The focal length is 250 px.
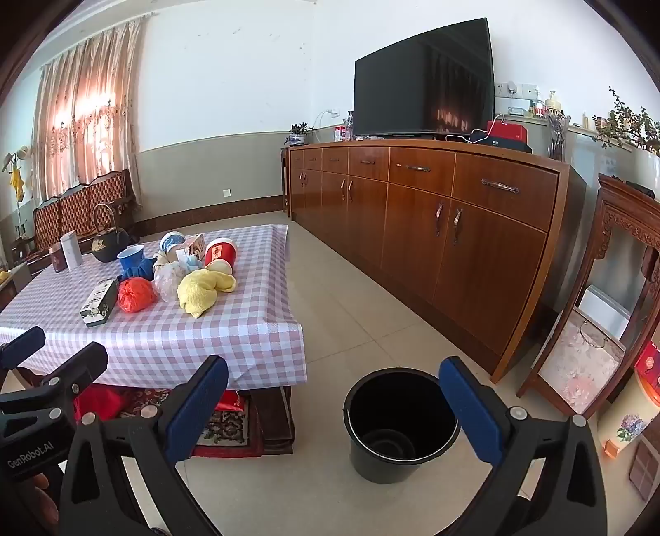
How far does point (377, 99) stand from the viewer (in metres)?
1.325

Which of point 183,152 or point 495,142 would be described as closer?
point 495,142

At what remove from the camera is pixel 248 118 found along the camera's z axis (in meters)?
2.288

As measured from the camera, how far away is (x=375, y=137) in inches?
57.30

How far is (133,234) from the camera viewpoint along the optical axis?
6.904ft

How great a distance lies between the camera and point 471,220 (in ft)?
2.452

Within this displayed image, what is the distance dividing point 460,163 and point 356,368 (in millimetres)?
806

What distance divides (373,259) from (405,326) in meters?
0.448

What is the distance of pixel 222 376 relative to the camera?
9.8 cm

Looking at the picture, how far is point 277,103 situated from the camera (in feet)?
7.623

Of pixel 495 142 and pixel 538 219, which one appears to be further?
pixel 495 142

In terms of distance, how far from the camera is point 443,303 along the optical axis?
95.4 cm

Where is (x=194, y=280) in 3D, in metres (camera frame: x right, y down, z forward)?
(-0.217, -0.006, 0.354)

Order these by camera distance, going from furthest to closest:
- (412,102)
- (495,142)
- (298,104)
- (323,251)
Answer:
(298,104)
(323,251)
(412,102)
(495,142)

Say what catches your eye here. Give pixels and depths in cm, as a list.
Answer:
- bucket (398, 424): 61.0 cm

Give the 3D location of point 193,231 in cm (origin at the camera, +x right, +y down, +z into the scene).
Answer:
(-146.4, -55.2, 233.6)

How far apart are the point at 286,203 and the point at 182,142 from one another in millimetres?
1416

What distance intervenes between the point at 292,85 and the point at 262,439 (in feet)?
10.615
